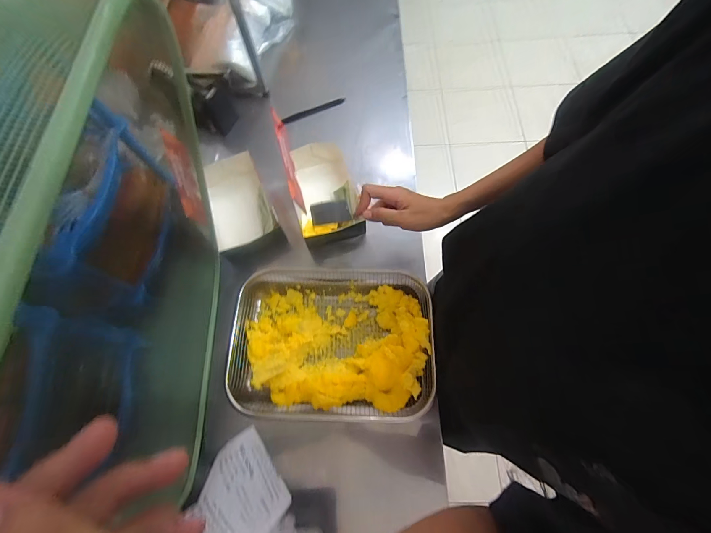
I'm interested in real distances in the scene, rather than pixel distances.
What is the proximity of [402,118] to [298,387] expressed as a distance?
58.9 centimetres

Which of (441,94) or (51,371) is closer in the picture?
(51,371)

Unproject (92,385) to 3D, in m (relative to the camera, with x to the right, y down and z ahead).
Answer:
(-0.339, 0.155, 0.408)

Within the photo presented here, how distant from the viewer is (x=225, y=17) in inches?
26.90

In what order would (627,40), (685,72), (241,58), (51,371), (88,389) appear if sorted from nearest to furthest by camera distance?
1. (685,72)
2. (51,371)
3. (88,389)
4. (241,58)
5. (627,40)

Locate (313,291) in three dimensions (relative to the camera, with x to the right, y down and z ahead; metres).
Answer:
(-0.069, 0.042, 0.526)

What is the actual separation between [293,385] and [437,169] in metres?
1.435

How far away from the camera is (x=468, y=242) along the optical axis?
0.464 metres

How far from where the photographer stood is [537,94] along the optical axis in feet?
5.316

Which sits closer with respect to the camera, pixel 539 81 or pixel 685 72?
pixel 685 72

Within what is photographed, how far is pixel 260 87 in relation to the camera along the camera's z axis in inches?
27.14

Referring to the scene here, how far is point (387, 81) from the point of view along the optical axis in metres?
0.697

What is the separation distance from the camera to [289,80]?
0.737 m

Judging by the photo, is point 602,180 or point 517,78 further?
point 517,78

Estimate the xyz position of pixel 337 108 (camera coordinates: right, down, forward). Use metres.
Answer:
(-0.039, -0.344, 0.687)

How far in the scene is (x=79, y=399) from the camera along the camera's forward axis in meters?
0.392

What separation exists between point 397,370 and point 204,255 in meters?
0.416

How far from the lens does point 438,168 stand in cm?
161.2

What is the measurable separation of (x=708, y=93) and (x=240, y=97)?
2.410 feet

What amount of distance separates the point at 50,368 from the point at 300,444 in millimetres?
422

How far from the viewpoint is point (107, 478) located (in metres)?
0.114

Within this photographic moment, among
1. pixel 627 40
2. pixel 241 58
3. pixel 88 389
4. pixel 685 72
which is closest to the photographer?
pixel 685 72

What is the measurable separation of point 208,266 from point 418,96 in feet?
5.132
